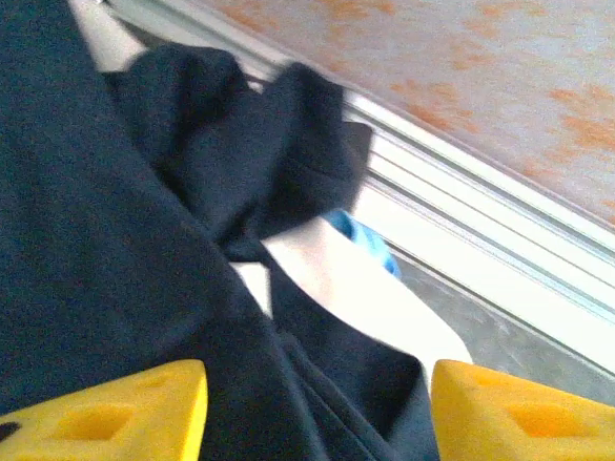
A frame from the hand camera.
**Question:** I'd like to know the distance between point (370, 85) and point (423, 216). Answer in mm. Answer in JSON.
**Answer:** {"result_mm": 95}

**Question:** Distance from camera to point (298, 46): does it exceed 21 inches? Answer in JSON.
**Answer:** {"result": false}

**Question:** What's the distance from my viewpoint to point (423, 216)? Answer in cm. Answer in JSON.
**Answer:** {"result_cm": 22.5}

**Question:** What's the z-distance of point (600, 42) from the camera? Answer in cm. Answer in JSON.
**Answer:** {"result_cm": 14.5}

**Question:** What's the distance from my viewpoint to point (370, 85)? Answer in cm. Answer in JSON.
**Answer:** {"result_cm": 26.1}

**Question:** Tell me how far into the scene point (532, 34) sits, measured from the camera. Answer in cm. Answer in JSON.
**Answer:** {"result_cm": 15.8}

